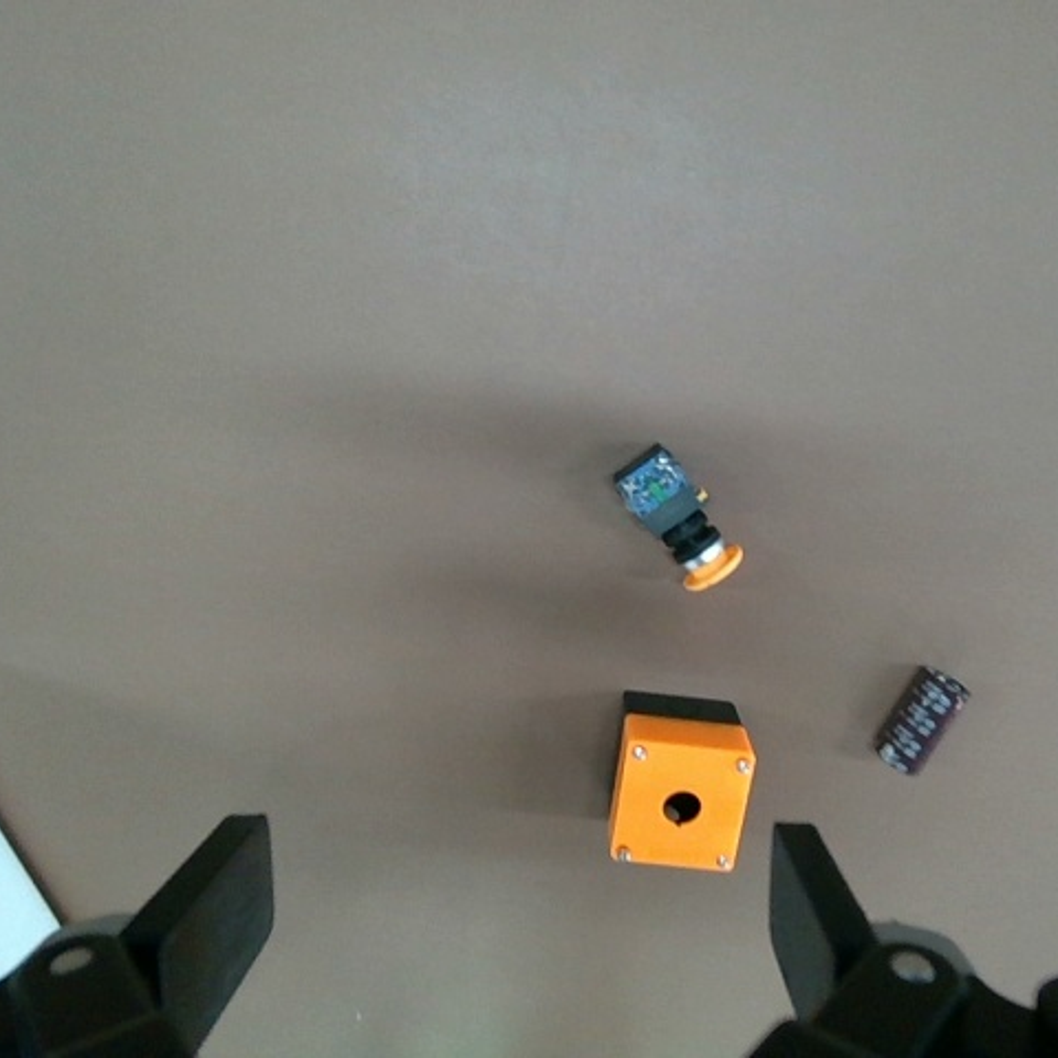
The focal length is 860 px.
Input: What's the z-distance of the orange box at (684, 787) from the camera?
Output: 18.8in.
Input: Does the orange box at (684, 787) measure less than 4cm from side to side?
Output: No.
